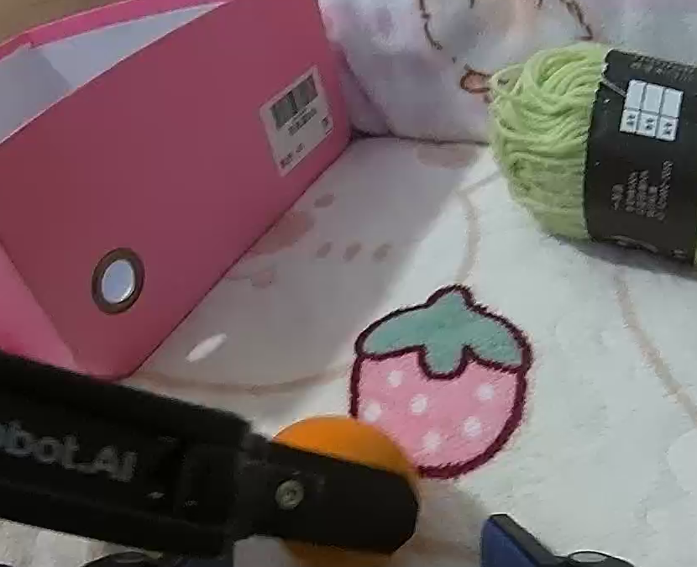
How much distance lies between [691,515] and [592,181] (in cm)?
11.5

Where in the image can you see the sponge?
[337,443]

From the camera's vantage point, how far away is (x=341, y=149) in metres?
0.346

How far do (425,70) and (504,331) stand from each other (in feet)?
0.551

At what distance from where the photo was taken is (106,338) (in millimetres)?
230

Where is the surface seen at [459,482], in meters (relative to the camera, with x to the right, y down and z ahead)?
(0.031, 0.055, 0.167)

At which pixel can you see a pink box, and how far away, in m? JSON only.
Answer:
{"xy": [142, 176], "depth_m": 0.231}

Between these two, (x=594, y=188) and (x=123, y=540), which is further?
(x=594, y=188)

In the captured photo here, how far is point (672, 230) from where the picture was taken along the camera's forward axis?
195 millimetres

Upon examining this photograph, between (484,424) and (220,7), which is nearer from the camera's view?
(484,424)

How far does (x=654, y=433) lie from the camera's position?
163 mm

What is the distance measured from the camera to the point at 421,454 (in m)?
0.178

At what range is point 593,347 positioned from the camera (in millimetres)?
195

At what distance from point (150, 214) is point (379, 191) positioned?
11.4 cm

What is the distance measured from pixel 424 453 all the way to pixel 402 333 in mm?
54

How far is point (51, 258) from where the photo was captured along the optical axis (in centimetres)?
20.4

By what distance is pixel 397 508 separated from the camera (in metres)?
0.130

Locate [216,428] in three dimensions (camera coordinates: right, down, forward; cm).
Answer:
(-1.7, 1.8, 7.7)

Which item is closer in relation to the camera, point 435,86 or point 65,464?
point 65,464
